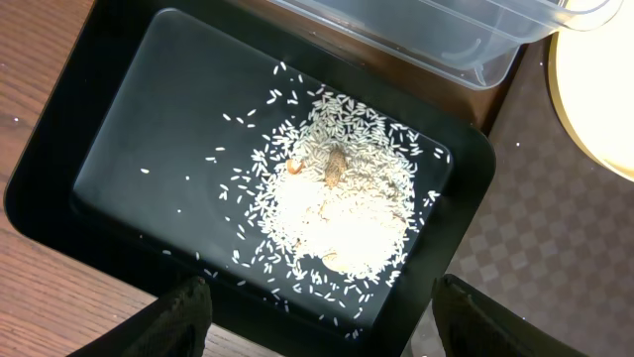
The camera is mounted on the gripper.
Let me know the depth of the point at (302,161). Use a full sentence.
Seen from the camera, the point at (302,161) lies at a depth of 0.238 metres.
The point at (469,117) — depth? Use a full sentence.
Along the camera's viewing axis, the point at (469,117) is 0.243 metres out.
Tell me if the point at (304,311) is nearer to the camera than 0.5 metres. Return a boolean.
True
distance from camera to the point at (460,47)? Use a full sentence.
The point at (460,47) sits 0.232 metres from the camera.
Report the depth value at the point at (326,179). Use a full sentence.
Along the camera's viewing axis, the point at (326,179) is 0.238 metres out.
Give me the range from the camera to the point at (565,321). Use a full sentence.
The depth of the point at (565,321) is 0.252 metres.
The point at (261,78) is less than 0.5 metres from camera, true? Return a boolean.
True
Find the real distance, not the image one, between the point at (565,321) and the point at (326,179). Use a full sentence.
The direct distance between the point at (565,321) and the point at (326,179) works out to 0.220 metres.
